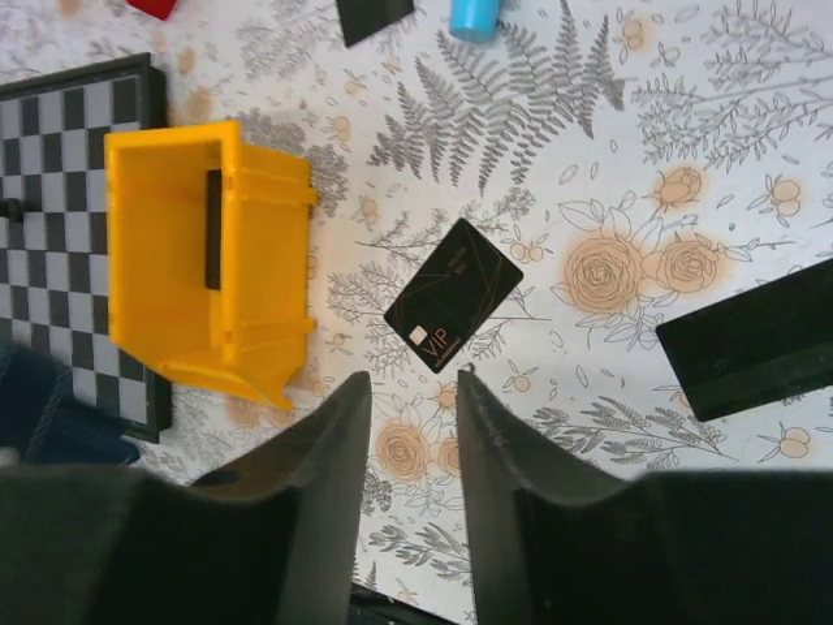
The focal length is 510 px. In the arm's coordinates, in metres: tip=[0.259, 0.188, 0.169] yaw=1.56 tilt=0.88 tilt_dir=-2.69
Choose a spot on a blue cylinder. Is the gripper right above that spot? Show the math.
Blue cylinder: at (466, 29)
Where the gripper would land: (549, 328)
Offset right in the picture: about -0.043 m
Offset up in the picture: about 0.163 m
Picture right, in the arm's axes = (cos(yaw), sin(yaw)) = (cos(1.56), sin(1.56)) = (0.011, 1.000)
Picture up, in the arm's axes = (-sin(yaw), cos(yaw)) = (-1.000, 0.011)
Move = offset right * picture right + offset up * picture up = -0.043 * (0.011, 1.000) + 0.163 * (-1.000, 0.011) = (-0.163, -0.041) m
Target = tip + move = (0.259, 0.188) + (-0.163, -0.041) = (0.096, 0.147) m
Length of the move = sqrt((-0.163)^2 + (-0.041)^2) = 0.168 m
Lined up (within 0.02 m)? 0.168 >= 0.02, so no
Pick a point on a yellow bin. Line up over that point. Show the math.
Yellow bin: at (232, 339)
Where the gripper would land: (549, 328)
Offset right in the picture: about -0.164 m
Offset up in the picture: about -0.007 m
Picture right, in the arm's axes = (cos(yaw), sin(yaw)) = (cos(1.56), sin(1.56)) = (0.011, 1.000)
Picture up, in the arm's axes = (-sin(yaw), cos(yaw)) = (-1.000, 0.011)
Move = offset right * picture right + offset up * picture up = -0.164 * (0.011, 1.000) + (-0.007) * (-1.000, 0.011) = (0.005, -0.164) m
Target = tip + move = (0.259, 0.188) + (0.005, -0.164) = (0.264, 0.024) m
Length of the move = sqrt(0.005^2 + (-0.164)^2) = 0.164 m
Already lined up (within 0.02 m)? 0.164 >= 0.02, so no
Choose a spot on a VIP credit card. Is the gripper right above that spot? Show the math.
VIP credit card: at (466, 276)
Where the gripper would land: (549, 328)
Offset right in the picture: about -0.051 m
Offset up in the picture: about 0.029 m
Picture right, in the arm's axes = (cos(yaw), sin(yaw)) = (cos(1.56), sin(1.56)) = (0.011, 1.000)
Picture up, in the arm's axes = (-sin(yaw), cos(yaw)) = (-1.000, 0.011)
Move = offset right * picture right + offset up * picture up = -0.051 * (0.011, 1.000) + 0.029 * (-1.000, 0.011) = (-0.030, -0.051) m
Target = tip + move = (0.259, 0.188) + (-0.030, -0.051) = (0.229, 0.137) m
Length of the move = sqrt((-0.030)^2 + (-0.051)^2) = 0.059 m
Lined up (within 0.02 m)? 0.059 >= 0.02, so no
